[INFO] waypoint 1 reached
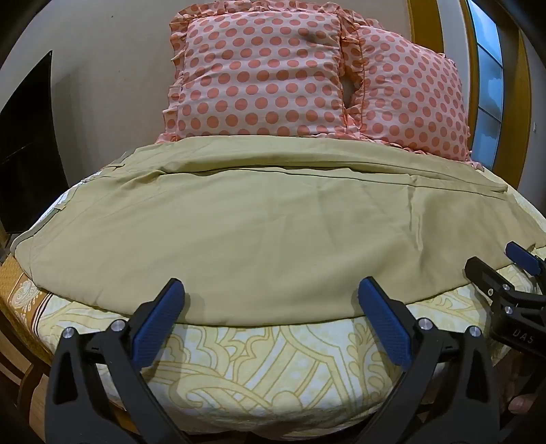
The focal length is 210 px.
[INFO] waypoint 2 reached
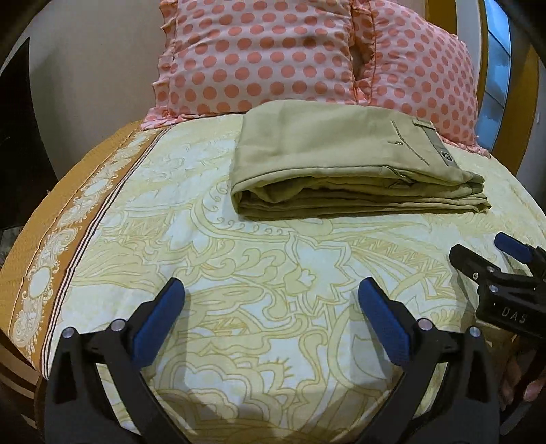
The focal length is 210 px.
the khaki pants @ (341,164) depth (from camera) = 15.2 cm
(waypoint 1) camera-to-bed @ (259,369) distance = 7.9 cm
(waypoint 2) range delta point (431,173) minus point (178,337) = 5.6 cm
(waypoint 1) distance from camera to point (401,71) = 34.3 cm
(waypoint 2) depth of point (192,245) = 14.3 cm
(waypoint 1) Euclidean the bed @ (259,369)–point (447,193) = 30.9 cm
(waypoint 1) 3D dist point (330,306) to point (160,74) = 70.3 cm
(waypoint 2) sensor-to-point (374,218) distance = 16.5 cm
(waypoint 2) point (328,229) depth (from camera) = 15.6 cm
